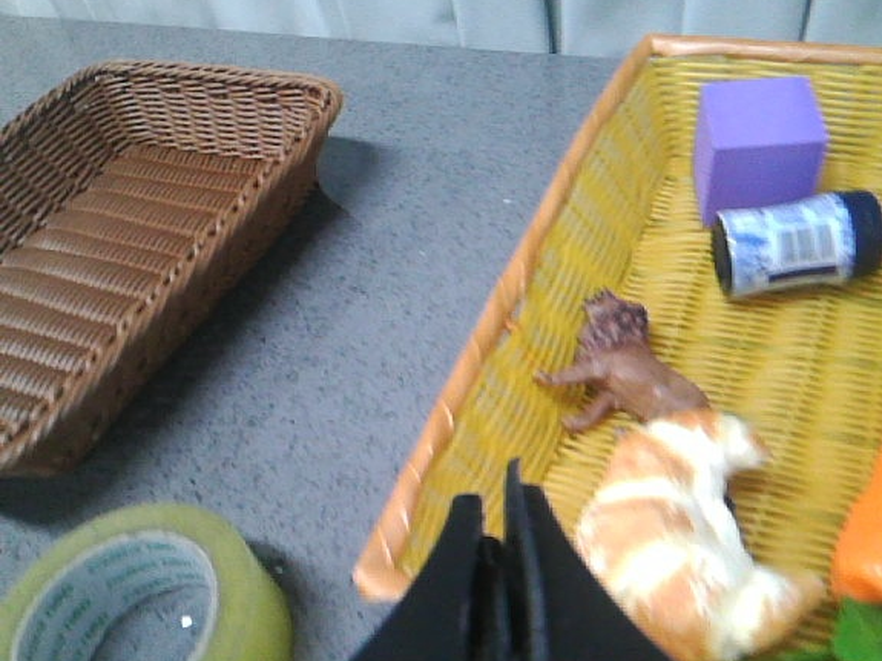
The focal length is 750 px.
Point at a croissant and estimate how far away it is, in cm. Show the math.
Location: (655, 536)
Opposite edges: (641, 427), (740, 656)
Size in the image = √((740 - 641)² + (656 - 427)²) = 249 px
Physical size ≈ 9.2 cm
Distance = focal length × physical size / size in the image = 750 × 9.2 / 249 = 27.7 cm
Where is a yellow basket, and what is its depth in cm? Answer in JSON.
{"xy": [816, 364], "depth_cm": 38.6}
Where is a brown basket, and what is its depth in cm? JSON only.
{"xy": [155, 175], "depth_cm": 56.6}
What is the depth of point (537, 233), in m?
0.40
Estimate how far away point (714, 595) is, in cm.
26.6
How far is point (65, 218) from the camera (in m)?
0.55
